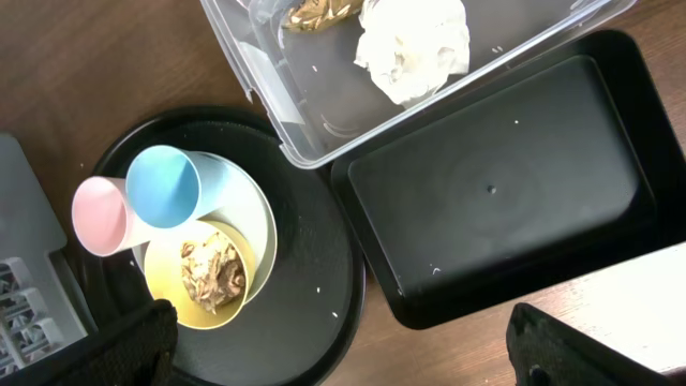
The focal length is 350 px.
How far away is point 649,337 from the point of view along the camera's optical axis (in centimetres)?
33.4

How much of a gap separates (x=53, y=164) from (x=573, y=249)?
62.3cm

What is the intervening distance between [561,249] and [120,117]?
516 millimetres

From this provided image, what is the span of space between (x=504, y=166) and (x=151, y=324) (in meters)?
0.336

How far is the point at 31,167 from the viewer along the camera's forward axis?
45.7 cm

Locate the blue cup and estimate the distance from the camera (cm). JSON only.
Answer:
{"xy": [162, 188], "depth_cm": 33.8}

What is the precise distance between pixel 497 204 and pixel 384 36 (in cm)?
19.5

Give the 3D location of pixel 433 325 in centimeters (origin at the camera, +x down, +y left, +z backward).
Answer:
(13.0, -9.1, -33.7)

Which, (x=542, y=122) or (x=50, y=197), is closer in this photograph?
(x=542, y=122)

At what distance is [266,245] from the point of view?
1.298 ft

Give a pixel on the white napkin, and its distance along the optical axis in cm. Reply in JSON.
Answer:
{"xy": [413, 48], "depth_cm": 31.1}

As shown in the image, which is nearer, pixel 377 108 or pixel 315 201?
pixel 377 108

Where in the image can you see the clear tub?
(321, 118)

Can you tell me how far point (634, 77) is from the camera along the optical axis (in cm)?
29.3

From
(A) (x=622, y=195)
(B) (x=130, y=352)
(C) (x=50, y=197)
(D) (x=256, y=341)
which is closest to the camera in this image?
(B) (x=130, y=352)

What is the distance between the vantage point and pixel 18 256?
1.319ft

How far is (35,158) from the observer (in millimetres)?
456

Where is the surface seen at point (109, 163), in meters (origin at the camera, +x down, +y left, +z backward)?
(-0.034, 0.275, -0.412)

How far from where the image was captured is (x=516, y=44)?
0.323 m

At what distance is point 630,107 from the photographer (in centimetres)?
30.6
